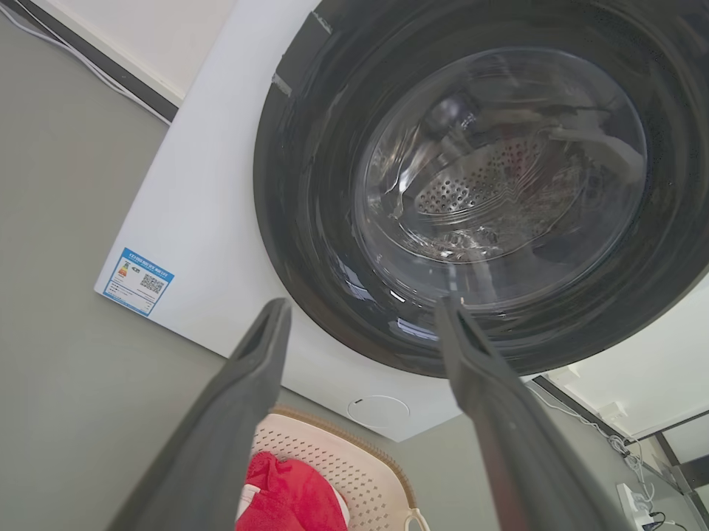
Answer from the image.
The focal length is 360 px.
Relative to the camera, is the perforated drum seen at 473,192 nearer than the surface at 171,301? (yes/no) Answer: yes
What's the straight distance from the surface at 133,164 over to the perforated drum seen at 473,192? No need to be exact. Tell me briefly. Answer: Somewhere around 76 cm.
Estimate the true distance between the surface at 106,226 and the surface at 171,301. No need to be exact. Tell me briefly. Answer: Around 25 cm.
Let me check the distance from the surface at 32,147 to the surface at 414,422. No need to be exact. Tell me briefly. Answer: It comes to 89 cm.
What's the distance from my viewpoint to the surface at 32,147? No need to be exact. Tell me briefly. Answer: 68 cm from the camera.
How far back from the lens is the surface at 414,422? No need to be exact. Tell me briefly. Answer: It's 71 cm away.
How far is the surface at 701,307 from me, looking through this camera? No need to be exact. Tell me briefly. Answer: It's about 135 cm away.
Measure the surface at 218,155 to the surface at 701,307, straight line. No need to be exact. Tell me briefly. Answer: Estimated: 182 cm.
